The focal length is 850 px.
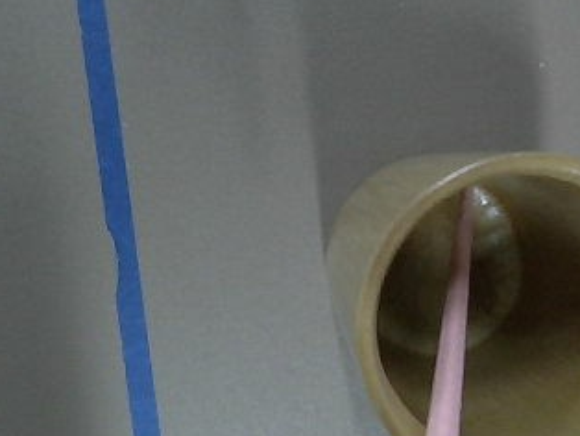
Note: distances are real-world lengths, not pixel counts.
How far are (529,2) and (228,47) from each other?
0.366ft

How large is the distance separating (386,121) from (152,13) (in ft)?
0.308

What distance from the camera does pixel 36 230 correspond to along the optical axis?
316mm

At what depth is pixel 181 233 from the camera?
0.317 metres

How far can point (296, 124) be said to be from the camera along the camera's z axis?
0.314 meters

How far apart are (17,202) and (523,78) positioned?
0.628 ft

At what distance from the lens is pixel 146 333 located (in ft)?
1.046

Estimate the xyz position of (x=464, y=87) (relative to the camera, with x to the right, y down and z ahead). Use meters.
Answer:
(0.064, -0.048, 0.314)

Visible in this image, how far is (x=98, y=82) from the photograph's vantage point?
0.312 metres

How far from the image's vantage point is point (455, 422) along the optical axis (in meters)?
0.198

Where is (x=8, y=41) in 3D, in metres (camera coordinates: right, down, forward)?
(-0.102, -0.064, 0.310)

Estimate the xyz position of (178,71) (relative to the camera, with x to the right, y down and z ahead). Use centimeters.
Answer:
(-4.1, -5.4, 31.2)

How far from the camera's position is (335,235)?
11.82 inches

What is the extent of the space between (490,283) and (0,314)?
180mm

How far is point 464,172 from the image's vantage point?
0.658ft

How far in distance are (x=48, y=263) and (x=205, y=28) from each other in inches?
4.08

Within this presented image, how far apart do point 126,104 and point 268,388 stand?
11.8cm

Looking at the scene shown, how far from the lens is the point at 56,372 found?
320 millimetres
